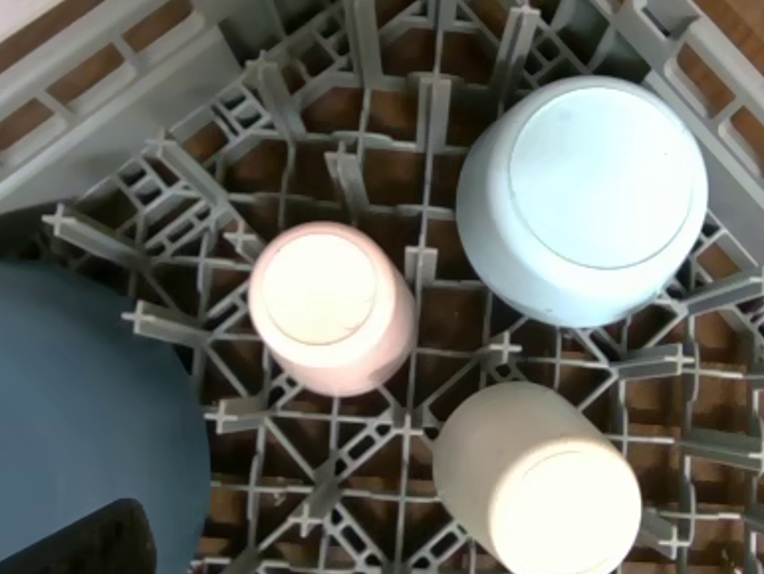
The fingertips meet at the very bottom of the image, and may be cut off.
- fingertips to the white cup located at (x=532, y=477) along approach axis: 11 centimeters
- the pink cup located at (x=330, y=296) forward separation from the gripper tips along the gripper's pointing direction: 16 centimeters
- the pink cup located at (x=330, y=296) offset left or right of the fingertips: left by 5 centimeters
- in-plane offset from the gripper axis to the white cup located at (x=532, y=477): right by 3 centimeters, down by 7 centimeters
